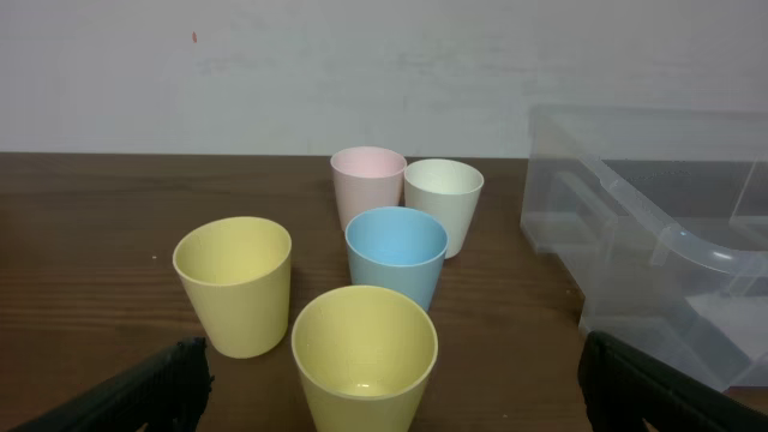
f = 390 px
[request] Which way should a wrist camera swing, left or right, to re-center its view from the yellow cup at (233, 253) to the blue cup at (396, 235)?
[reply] Right.
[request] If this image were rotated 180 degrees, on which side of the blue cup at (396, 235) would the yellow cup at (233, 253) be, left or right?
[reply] Right.
